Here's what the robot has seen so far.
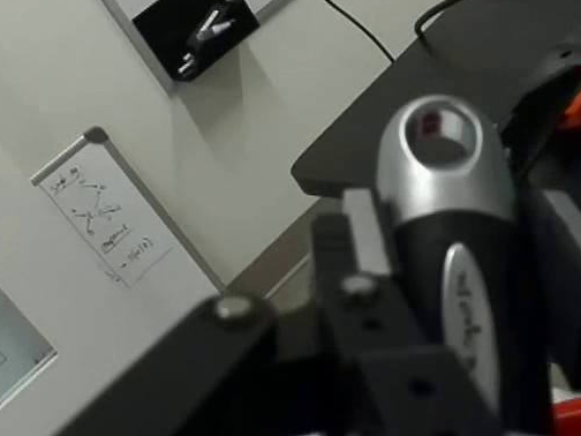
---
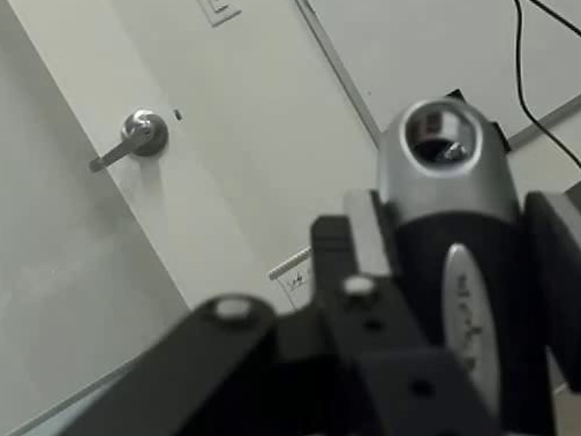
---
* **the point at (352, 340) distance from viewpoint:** 11 cm
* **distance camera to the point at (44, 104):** 164 cm
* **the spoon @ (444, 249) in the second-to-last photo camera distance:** 15 cm
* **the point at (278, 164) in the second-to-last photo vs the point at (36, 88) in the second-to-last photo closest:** the point at (36, 88) in the second-to-last photo
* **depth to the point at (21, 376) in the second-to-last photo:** 173 cm
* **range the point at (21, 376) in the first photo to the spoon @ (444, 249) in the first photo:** 170 cm
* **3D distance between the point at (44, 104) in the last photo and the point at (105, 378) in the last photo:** 57 cm
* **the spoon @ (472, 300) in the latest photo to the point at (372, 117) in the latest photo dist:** 162 cm
